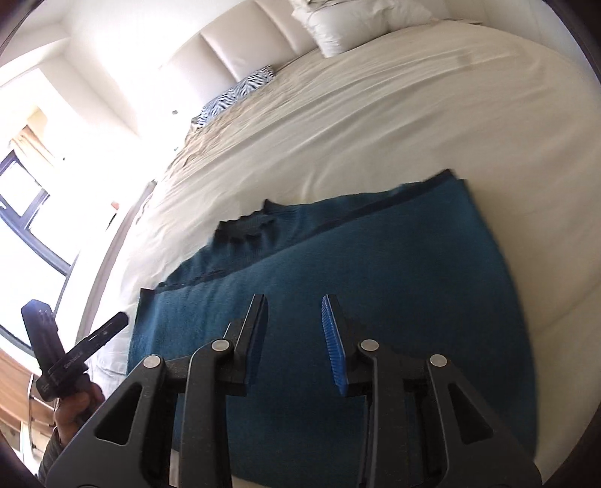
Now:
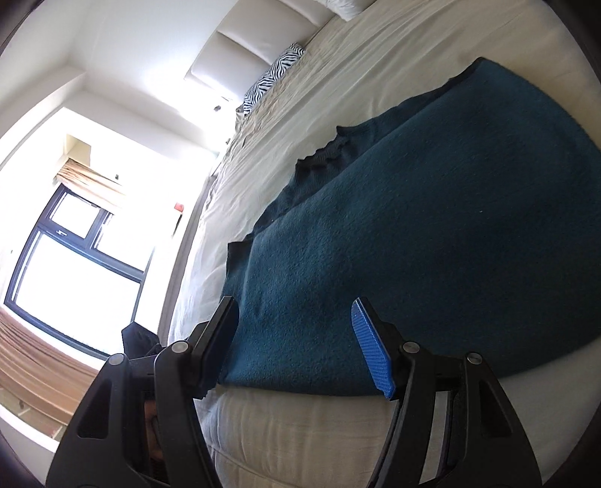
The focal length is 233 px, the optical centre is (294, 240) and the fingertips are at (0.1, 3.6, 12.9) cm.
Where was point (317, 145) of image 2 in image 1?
[243, 210]
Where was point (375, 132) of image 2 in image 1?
[301, 223]
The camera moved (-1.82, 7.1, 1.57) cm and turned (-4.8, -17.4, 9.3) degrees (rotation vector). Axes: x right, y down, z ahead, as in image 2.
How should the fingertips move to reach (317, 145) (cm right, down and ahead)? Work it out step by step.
Same point in image 1: (243, 210)
Lens distortion: too large to triangulate
Estimated depth ≈ 31.4 cm
Right of the camera ≈ 3.4 cm
Down from the camera ≈ -13.7 cm
From the fingertips = (right, down, depth) − fingertips = (3.4, -13.7, 31.4) − (0.1, 3.6, 12.9) = (3.3, -17.3, 18.5) cm
Between the fingers? no
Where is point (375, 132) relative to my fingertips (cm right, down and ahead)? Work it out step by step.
Same point in image 1: (301, 223)
Lens distortion: too large to triangulate
Estimated depth ≈ 21.8 cm
Right of the camera ≈ 8.7 cm
Down from the camera ≈ -11.5 cm
From the fingertips = (right, down, depth) − fingertips = (8.7, -11.5, 21.8) − (0.1, 3.6, 12.9) = (8.6, -15.1, 8.9) cm
Between the fingers? no
